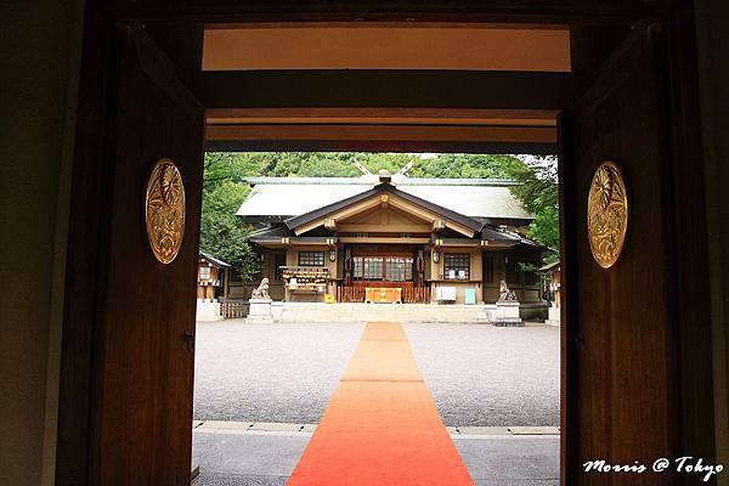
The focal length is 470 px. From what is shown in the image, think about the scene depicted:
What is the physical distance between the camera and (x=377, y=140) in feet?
13.1

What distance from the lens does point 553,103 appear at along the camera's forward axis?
2510 mm

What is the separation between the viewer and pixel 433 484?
8.47ft

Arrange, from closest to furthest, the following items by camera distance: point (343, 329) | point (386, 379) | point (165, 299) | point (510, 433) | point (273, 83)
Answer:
point (165, 299) < point (273, 83) < point (510, 433) < point (386, 379) < point (343, 329)

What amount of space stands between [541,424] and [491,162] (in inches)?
1286

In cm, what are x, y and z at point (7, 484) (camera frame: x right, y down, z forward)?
(-107, 73, 142)

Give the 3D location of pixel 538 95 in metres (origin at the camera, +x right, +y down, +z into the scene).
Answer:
(0.93, -0.79, 2.52)

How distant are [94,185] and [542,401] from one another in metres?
4.58

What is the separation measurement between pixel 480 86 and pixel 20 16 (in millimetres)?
2023

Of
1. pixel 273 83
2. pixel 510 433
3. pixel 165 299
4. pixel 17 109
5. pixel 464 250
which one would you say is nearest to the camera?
pixel 17 109

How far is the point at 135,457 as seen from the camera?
1.90 metres

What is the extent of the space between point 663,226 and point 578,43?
137cm

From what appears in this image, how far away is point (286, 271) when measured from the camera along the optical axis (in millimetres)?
16578

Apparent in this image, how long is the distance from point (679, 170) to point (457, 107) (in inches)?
47.7

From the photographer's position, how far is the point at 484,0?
5.54 ft

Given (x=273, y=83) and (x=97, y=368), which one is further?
(x=273, y=83)

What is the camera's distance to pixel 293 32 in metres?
2.86

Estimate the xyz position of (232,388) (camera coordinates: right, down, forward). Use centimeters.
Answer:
(-148, 163, 530)

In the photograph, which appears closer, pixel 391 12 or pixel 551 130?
pixel 391 12

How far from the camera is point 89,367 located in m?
1.58

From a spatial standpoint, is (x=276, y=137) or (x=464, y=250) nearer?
(x=276, y=137)

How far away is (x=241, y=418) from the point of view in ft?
13.4

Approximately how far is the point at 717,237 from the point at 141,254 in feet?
6.82
